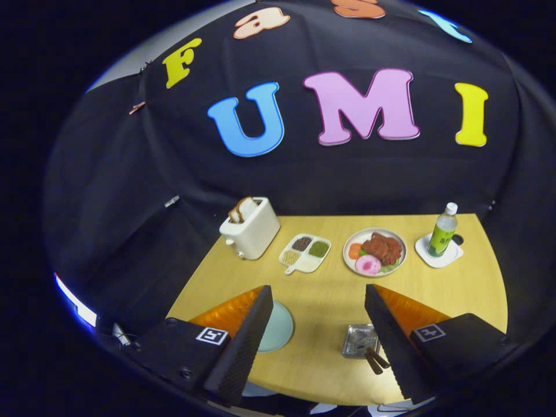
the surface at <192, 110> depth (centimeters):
71.9
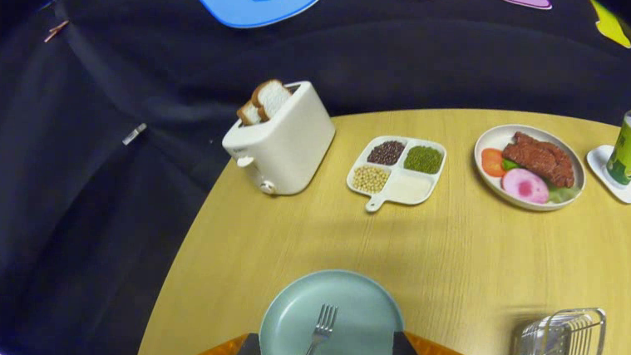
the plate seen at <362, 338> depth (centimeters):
27.7
